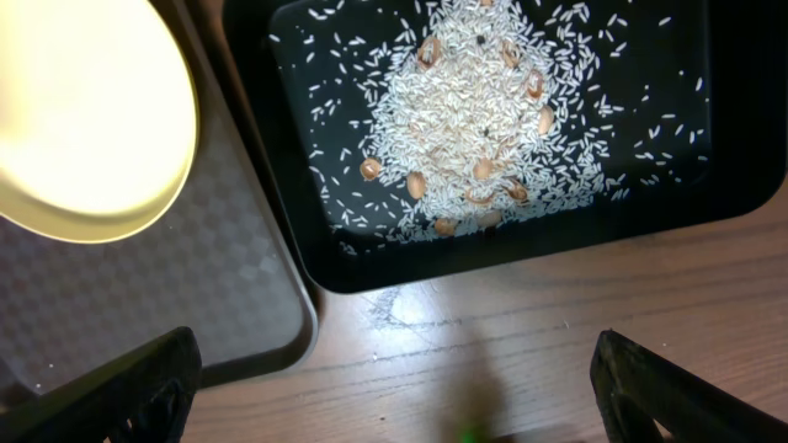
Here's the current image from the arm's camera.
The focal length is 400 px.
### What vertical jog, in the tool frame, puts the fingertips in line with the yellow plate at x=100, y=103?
Up: 3.2 cm

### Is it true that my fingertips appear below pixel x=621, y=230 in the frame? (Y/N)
Y

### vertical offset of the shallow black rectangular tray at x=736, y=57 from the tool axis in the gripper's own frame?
Up: 6.2 cm

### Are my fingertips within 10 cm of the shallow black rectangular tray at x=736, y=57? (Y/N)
N

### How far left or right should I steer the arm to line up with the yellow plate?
Left: 19.5 cm

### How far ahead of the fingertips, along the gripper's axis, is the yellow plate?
19.9 cm

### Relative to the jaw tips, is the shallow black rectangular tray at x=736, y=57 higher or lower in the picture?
Higher

